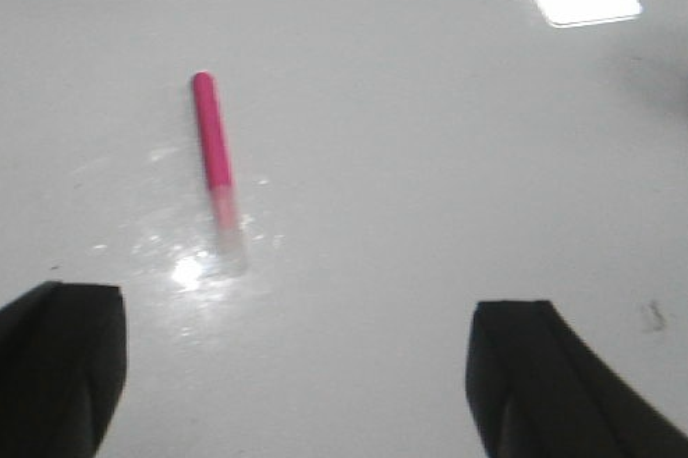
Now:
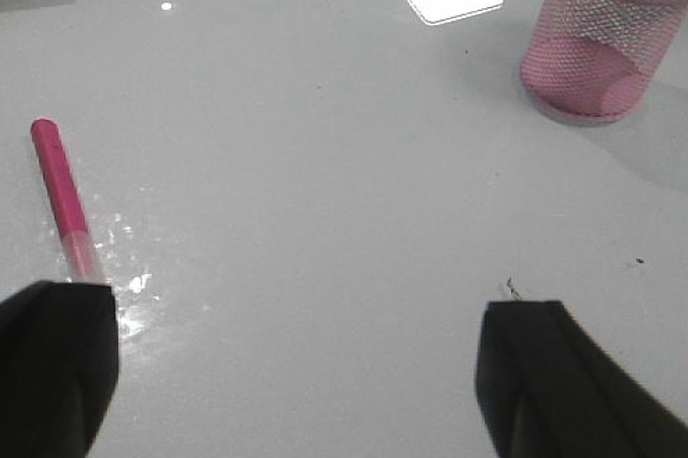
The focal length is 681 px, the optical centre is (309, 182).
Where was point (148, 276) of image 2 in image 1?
[282, 237]
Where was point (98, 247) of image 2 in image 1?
[241, 202]
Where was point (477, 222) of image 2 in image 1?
[626, 241]
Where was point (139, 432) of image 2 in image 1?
[261, 385]
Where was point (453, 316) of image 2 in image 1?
[587, 334]
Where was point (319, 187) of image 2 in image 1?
[462, 178]
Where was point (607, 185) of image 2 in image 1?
out of view
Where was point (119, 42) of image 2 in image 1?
[279, 6]
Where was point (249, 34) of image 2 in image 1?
[409, 13]
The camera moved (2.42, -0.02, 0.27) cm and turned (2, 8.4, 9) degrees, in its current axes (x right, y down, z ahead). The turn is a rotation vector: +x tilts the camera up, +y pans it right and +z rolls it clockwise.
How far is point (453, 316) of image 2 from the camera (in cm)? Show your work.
In image 1: (587, 334)
Lens distortion: small
Without the rotation = (587, 334) rotated by (-2, -8.4, -9) degrees = (499, 315)
Disparity in x = 499 - 453 = 46 px
Pixels from centre = 499 - 309 = 190 px
Depth = (focal length * move right - pixels from centre * move ahead) / disparity = (681 * 2.42 - 190 * 0.27) / 46 = (1648.02 - 51.3) / 46 = 1596.72 / 46 = 34.7 cm
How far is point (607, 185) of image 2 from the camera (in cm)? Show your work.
In image 1: out of view, so can't triangulate
Depth by eye: about 41.2 cm
